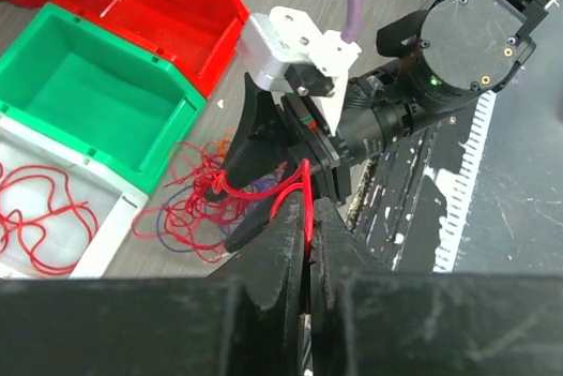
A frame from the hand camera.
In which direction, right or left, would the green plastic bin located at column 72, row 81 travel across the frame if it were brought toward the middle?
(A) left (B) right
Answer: B
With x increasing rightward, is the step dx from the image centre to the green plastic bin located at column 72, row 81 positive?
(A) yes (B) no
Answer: B
